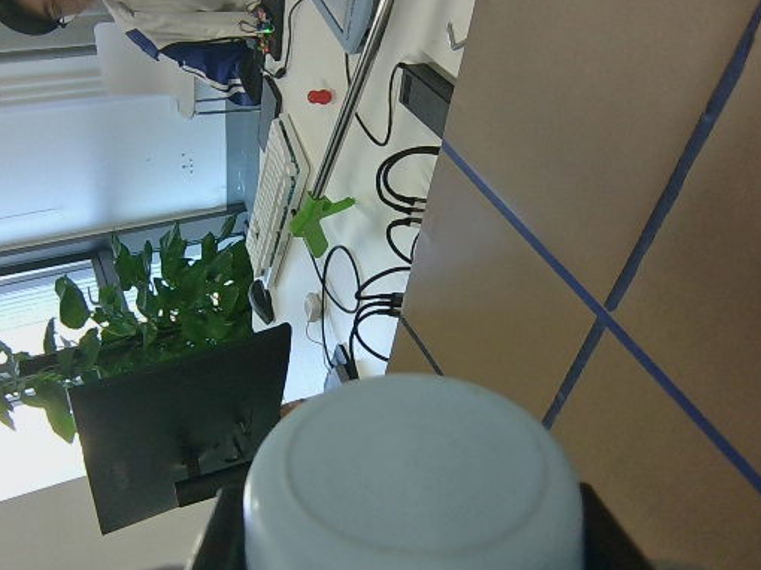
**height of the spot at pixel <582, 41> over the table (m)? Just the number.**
0.000

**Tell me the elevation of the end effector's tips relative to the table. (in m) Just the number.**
0.300

